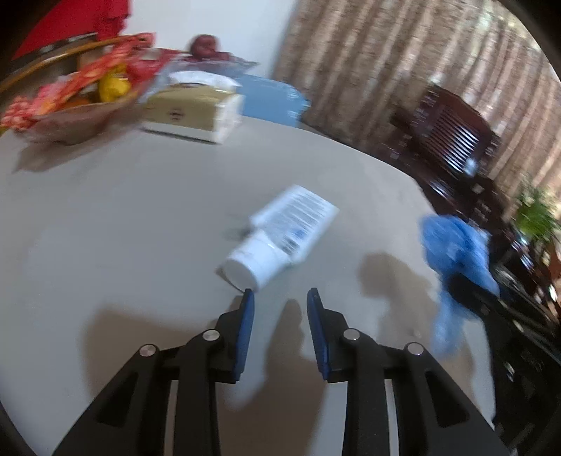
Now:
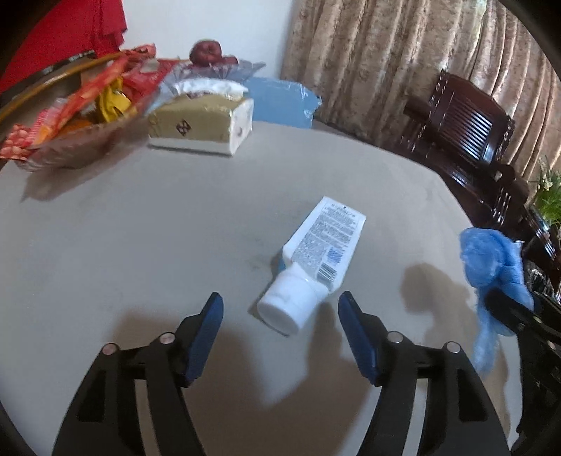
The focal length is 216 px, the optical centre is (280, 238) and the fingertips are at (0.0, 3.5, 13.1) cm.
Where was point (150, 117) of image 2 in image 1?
[147, 102]
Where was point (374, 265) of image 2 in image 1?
[337, 249]
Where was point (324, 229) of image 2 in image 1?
[293, 211]
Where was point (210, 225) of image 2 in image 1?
[194, 201]
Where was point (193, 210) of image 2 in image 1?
[180, 187]
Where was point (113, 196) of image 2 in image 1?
[106, 172]
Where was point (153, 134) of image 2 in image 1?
[148, 118]
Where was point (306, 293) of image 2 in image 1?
[268, 255]
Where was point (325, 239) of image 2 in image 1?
[292, 219]
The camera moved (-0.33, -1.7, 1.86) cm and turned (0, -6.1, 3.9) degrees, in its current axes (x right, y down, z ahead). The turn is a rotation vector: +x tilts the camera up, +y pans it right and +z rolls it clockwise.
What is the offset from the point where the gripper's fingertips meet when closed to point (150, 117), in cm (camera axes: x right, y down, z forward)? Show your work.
Match in image 1: (147, 102)
Lens distortion: too large to triangulate
Depth ~ 19.3 cm
Right of the camera ~ -15.6 cm
Down from the camera ~ -14.5 cm
Offset = (right, down, depth) - fingertips = (-15.6, -14.5, 19.3) - (0.0, 3.5, 13.1) = (-15.6, -18.0, 6.2) cm
Between the fingers? no
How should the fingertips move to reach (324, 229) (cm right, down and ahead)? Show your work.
Match in image 1: (293, 211)
Lens distortion: small
Without the rotation = (293, 211) rotated by (0, 6.1, -3.9) degrees = (314, 209)
Shift in y = 209 - 229 = -20 px
Pixels from centre = 209 - 238 = -29 px
Depth = (focal length * move down - pixels from centre * move ahead) / shift = (216 * (-1.7) - (-29) * 1.86) / (-20) = (-367.2 - (-53.94)) / (-20) = -313.26 / (-20) = 15.7 cm
Right of the camera = (x - centre x) * depth / focal length = (324 - 280) * 15.7 / 216 = 3.2 cm
Down from the camera = (y - centre y) * depth / focal length = (229 - 238) * 15.7 / 216 = -0.7 cm
Offset = (right, down, depth) - fingertips = (3.2, -0.7, 15.7) - (0.0, 3.5, 13.1) = (3.2, -4.2, 2.6) cm
Between the fingers? no
